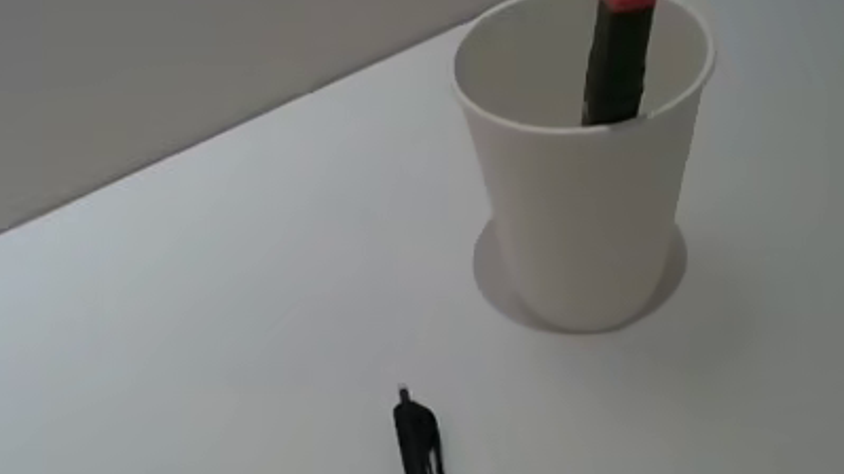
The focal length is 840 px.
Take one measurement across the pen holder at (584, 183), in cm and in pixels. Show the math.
Real size ≈ 11.3 cm
Opposite edges: (528, 307), (593, 18)
Size in the image = √((593 − 528)² + (307 − 18)²) = 296 px
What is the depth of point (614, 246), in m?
0.297
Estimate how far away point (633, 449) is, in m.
0.304
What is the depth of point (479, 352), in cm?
33.9
